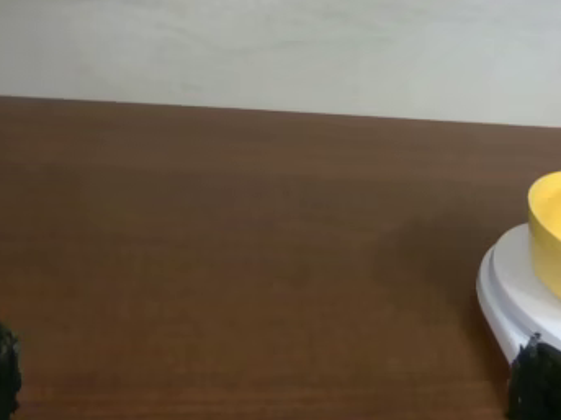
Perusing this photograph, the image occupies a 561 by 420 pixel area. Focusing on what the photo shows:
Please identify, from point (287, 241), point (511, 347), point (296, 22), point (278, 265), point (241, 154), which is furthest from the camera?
point (296, 22)

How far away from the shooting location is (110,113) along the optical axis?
1.906ft

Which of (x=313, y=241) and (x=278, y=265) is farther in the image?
(x=313, y=241)

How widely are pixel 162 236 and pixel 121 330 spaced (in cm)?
9.8

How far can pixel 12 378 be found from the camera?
9.5 cm

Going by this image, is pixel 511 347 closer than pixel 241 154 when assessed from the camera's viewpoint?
Yes

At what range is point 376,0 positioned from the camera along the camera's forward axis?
558 mm

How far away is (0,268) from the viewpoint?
36.1cm

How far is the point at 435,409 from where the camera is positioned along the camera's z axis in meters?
0.297

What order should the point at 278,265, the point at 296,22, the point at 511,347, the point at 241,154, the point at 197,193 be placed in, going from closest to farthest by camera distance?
the point at 511,347 < the point at 278,265 < the point at 197,193 < the point at 241,154 < the point at 296,22

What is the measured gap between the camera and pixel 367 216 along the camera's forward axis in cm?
45.4

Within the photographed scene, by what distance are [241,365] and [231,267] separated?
8.8 centimetres

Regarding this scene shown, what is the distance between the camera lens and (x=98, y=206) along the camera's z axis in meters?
0.432

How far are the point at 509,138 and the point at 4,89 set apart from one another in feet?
1.913

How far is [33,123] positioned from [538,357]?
55.6cm

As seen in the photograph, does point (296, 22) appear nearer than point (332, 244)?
No

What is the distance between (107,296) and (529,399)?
296 mm

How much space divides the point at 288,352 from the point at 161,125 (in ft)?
1.086

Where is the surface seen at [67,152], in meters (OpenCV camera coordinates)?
(-0.203, -0.055, 0.500)

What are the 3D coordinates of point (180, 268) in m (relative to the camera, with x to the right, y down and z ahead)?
(-0.071, 0.041, 0.377)

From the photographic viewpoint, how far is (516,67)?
1.998ft

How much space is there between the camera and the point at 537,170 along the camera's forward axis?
0.551 metres

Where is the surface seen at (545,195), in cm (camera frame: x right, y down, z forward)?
(16.7, -1.0, 33.5)
